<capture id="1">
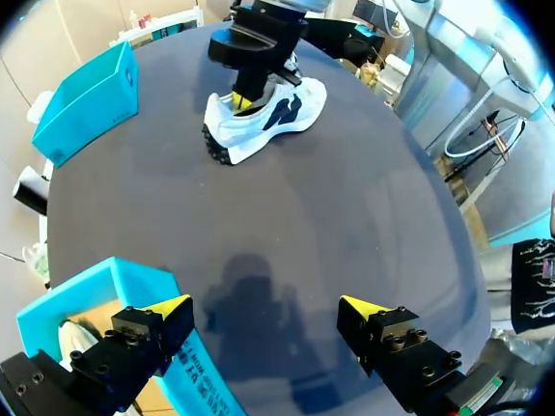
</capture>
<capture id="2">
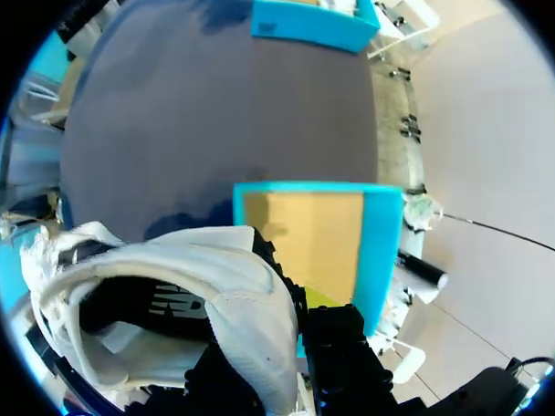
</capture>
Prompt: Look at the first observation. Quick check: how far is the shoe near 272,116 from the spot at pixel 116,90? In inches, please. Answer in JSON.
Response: {"result_in": 14.5}

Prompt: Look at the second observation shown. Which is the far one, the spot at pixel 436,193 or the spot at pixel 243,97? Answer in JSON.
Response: {"result": "spot at pixel 436,193"}

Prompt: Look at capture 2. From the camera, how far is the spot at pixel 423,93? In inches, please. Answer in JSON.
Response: {"result_in": 40.6}

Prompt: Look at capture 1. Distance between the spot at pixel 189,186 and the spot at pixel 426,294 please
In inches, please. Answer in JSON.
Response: {"result_in": 19.1}

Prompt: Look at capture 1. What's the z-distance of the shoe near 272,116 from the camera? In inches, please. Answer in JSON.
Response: {"result_in": 12.4}

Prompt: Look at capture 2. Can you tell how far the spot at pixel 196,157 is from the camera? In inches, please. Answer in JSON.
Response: {"result_in": 14.9}

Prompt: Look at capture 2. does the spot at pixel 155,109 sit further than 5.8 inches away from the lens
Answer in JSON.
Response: {"result": true}

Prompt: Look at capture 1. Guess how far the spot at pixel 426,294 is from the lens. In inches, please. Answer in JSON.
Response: {"result_in": 11.5}

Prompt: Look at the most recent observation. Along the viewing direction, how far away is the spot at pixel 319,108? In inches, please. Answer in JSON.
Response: {"result_in": 15.8}

